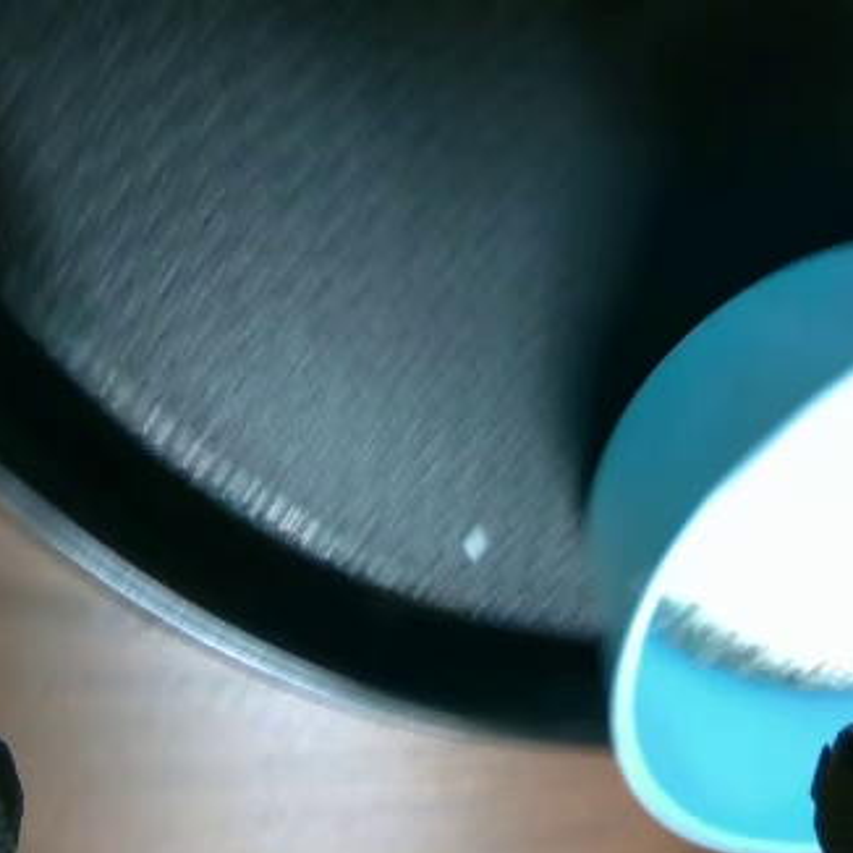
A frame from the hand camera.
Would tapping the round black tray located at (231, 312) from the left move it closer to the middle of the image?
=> Yes
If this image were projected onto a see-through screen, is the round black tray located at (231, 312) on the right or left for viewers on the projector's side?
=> Left
